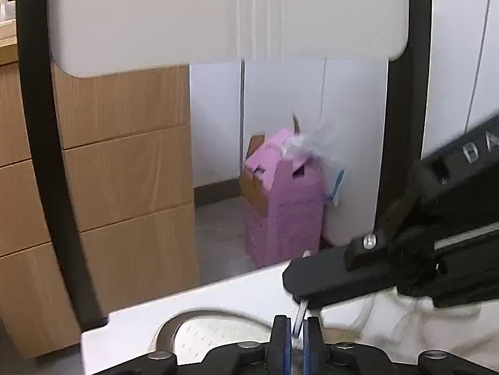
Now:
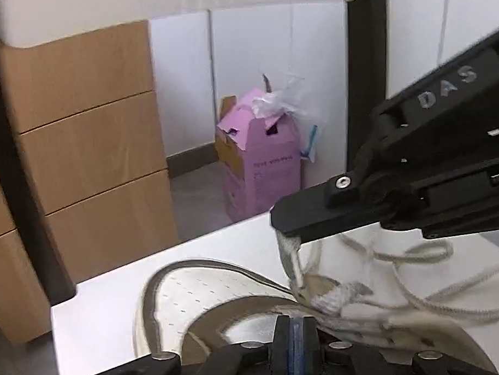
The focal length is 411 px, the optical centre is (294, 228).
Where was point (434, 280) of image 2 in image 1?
[456, 335]
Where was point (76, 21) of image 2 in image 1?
[133, 55]
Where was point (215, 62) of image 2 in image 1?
[246, 98]
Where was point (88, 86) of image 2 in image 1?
[125, 113]
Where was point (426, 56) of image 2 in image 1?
[456, 111]
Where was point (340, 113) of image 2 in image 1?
[368, 161]
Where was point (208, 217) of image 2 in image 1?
[228, 252]
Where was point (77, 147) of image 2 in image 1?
[108, 172]
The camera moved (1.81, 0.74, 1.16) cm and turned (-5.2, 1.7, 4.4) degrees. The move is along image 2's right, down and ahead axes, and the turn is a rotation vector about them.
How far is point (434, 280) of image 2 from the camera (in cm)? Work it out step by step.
Match in image 1: (456, 335)
Lens distortion: too large to triangulate
Estimated depth ≈ 29.0 cm
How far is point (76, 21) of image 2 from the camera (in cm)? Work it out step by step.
Match in image 1: (133, 55)
Lens distortion: too large to triangulate
Estimated depth ≈ 21.1 cm
